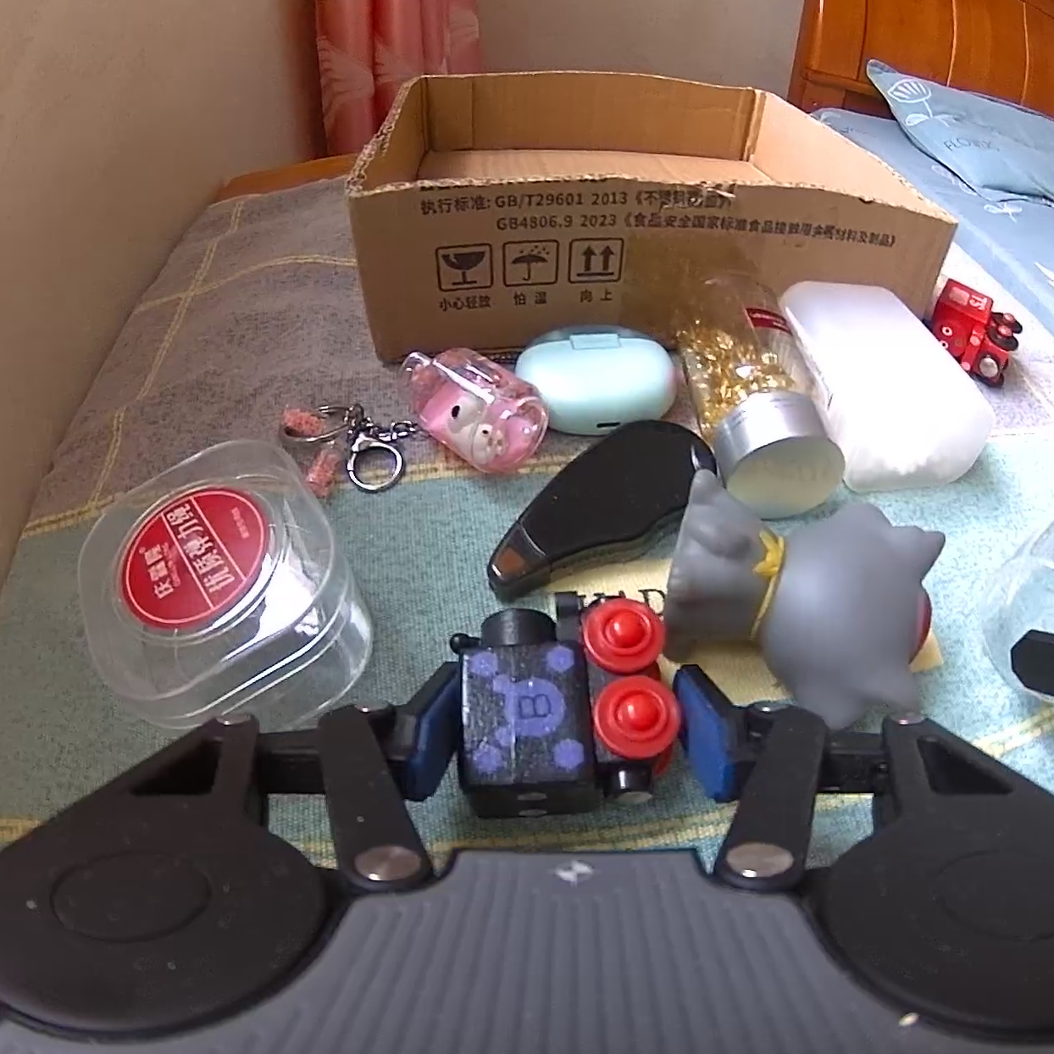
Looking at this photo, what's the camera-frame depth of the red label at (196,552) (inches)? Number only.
5.5
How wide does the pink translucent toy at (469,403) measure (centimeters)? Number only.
3.2
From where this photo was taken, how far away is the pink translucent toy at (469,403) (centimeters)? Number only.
19.7
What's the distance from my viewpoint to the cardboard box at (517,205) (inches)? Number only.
7.7
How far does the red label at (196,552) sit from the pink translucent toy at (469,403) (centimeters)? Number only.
9.6
